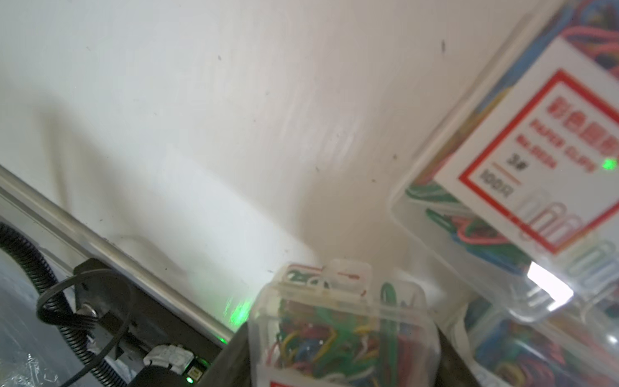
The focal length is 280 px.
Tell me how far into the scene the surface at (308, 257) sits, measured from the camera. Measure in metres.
0.127 metres

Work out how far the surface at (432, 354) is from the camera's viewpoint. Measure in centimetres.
6.5 centimetres

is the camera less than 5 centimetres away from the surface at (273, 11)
no

